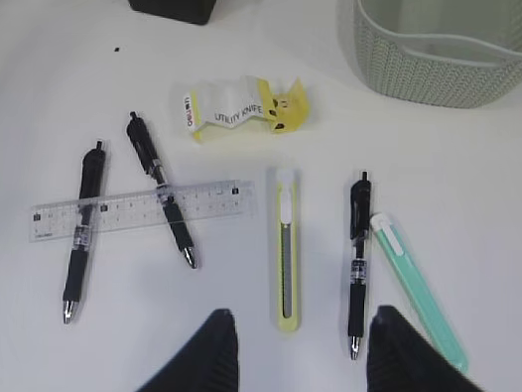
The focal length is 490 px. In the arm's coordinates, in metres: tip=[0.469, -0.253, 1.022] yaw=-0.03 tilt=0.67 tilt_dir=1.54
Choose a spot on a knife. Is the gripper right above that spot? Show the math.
Knife: pixel (288, 259)
Spot straight below the gripper: (294, 332)
Gap right in the image ≈ -0.005 m
Gap up in the image ≈ 0.053 m
Image right, in the arm's axes = (cos(yaw), sin(yaw)) = (cos(-0.03), sin(-0.03)) = (1.000, -0.030)
Image up, in the arm's axes = (-sin(yaw), cos(yaw)) = (0.030, 1.000)
Move = gap right × image right + gap up × image up = -0.005 × (1.000, -0.030) + 0.053 × (0.030, 1.000) = (-0.003, 0.053) m
Goal = tip + move = (0.469, -0.253) + (-0.003, 0.053) = (0.466, -0.200) m
Length of the move = √((-0.003)² + 0.053²) = 0.053 m
Lined up (within 0.02 m)? 0.053 ≥ 0.02, so no
